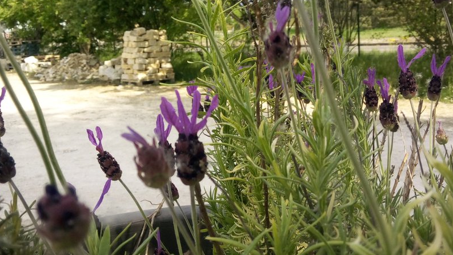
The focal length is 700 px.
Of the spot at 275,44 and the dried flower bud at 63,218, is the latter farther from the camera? no
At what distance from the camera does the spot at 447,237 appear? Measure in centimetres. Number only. 23.9
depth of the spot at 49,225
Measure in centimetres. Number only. 20.5
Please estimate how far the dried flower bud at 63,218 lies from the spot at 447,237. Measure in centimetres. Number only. 12.8
